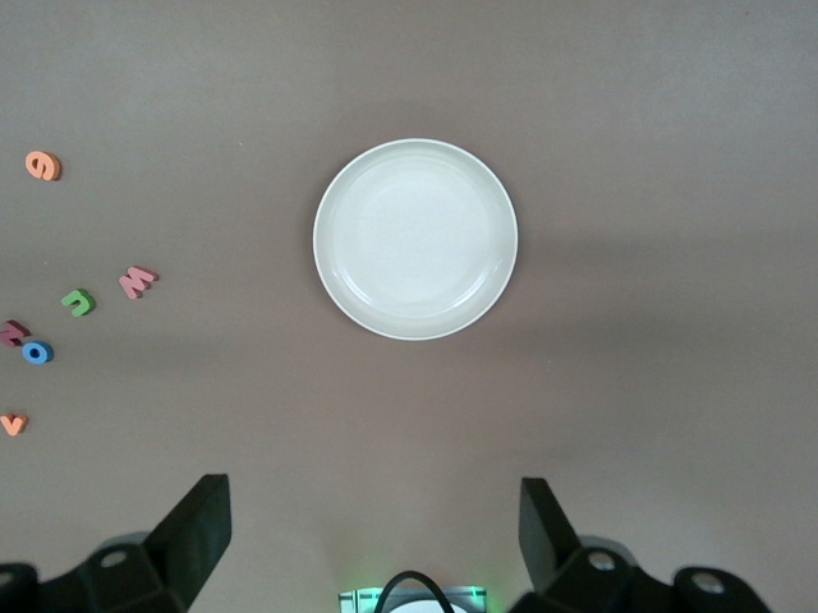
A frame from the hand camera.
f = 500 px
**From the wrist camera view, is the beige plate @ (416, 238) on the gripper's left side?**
No.

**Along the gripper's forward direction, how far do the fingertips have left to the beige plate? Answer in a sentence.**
Measured along the approach axis, the fingertips are short of the beige plate by 345 millimetres.

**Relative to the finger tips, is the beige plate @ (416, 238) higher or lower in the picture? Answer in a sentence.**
The beige plate @ (416, 238) is higher in the picture.

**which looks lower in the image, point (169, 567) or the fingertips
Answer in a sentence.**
Point (169, 567) is lower in the image.

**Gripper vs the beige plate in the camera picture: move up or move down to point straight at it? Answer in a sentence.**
In the wrist camera image, pointing straight at the beige plate requires the gripper to move up.

